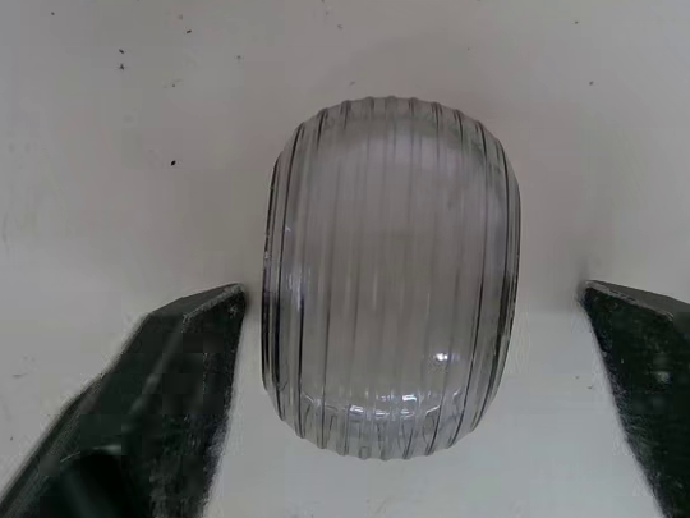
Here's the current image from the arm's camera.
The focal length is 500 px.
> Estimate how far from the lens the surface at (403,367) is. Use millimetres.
81
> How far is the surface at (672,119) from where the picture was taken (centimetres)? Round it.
10
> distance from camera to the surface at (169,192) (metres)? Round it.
0.10
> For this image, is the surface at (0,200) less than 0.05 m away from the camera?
nope
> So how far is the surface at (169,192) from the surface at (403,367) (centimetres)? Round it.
6
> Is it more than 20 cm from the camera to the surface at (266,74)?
nope
